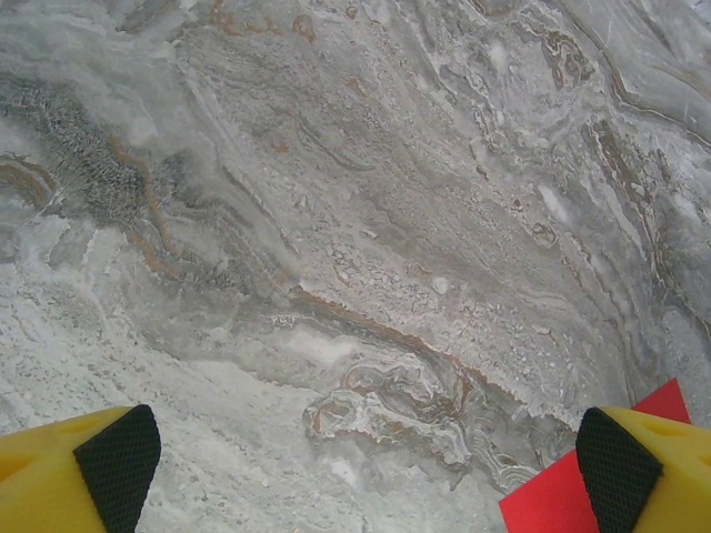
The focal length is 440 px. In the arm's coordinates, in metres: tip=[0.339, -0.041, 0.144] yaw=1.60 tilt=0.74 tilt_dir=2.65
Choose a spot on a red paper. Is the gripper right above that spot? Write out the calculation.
Red paper: pixel (551, 504)
Spot straight below the gripper: (257, 383)
Offset right in the image: about 0.184 m
Offset up in the image: about -0.080 m
Image right, in the arm's axes = (cos(yaw), sin(yaw)) = (cos(1.60), sin(1.60)) = (-0.029, 1.000)
Image up, in the arm's axes = (-sin(yaw), cos(yaw)) = (-1.000, -0.029)
Move = offset right * image right + offset up * image up = 0.184 * (-0.029, 1.000) + (-0.080) * (-1.000, -0.029) = (0.075, 0.186) m
New position = tip + move = (0.339, -0.041) + (0.075, 0.186) = (0.414, 0.145) m
Distance to move = sqrt(0.075^2 + 0.186^2) = 0.201 m
Lined up (within 0.02 m)? 0.201 >= 0.02, so no
